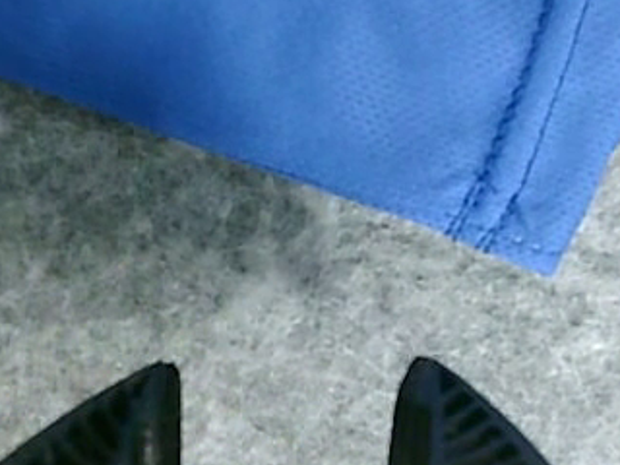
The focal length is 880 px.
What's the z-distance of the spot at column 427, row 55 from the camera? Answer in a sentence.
It's 14.4 centimeters away.
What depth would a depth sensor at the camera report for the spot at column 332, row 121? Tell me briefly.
Roughly 14.3 centimeters.
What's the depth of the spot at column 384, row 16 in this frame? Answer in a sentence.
I'd say 14.3 centimeters.
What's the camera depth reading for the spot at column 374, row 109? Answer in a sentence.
It's 14.4 centimeters away.
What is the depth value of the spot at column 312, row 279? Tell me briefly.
15.3 centimeters from the camera.
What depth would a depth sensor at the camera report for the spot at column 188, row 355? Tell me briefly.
Around 15.2 centimeters.
